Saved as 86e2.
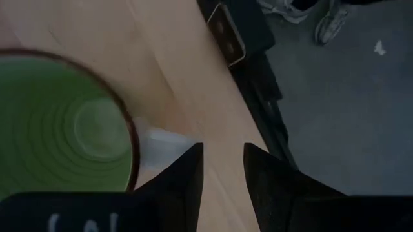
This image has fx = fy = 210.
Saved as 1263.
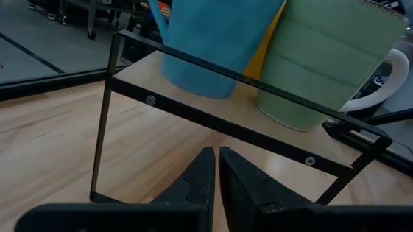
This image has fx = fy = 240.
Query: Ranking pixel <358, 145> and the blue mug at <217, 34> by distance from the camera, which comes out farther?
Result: pixel <358, 145>
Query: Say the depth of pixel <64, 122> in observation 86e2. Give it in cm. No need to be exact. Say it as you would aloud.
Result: nineteen centimetres
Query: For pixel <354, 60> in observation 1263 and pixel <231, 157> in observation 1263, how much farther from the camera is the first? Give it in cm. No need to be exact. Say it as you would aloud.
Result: eight centimetres
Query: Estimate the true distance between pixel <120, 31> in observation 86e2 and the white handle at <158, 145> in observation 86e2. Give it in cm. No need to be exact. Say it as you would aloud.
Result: eleven centimetres
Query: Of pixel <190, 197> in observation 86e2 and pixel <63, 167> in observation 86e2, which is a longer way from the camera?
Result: pixel <63, 167> in observation 86e2
